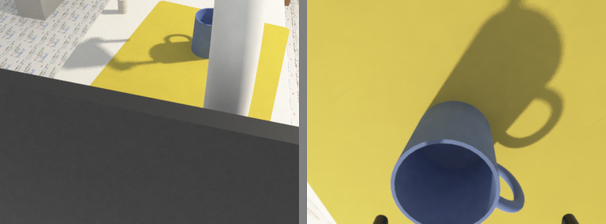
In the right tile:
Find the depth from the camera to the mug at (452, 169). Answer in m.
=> approximately 0.285 m
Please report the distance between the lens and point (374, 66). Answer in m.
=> approximately 0.258 m
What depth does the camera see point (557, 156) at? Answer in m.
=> approximately 0.278 m
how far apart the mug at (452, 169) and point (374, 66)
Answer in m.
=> approximately 0.138 m
